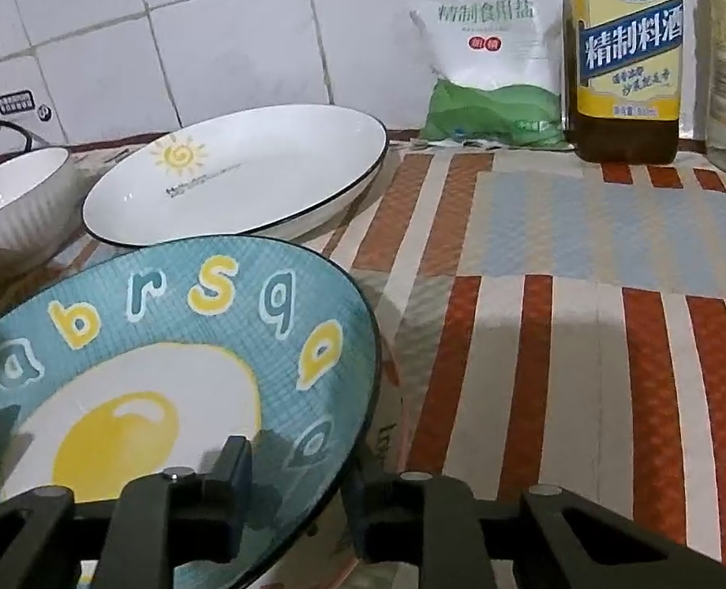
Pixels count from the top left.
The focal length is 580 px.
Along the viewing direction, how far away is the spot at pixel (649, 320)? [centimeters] 23.9 centimeters or so.
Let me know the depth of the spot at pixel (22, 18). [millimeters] Approximately 469 millimeters.
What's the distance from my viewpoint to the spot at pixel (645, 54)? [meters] Depth: 0.312 meters.
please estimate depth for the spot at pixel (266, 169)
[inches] The depth is 16.2 inches.
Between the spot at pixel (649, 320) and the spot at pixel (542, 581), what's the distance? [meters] My estimate is 0.196 meters.
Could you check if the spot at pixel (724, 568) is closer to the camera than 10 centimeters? Yep
